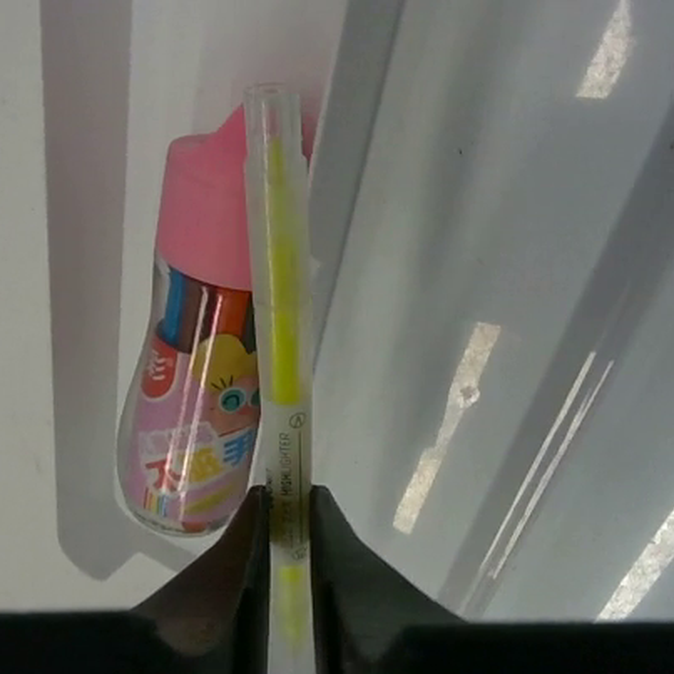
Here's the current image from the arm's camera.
How big is the sideways gap from the hand to the pink cap at (203, 234), and which way? In inches, please. -> 0.9 inches to the left.
Quick one: fingertip distance to the yellow-green pen at (276, 171)? In inches, please. -> 2.8 inches.
how far till the fingertips are even with the pink cap at (203, 234)
In inches, please. -> 2.3 inches.
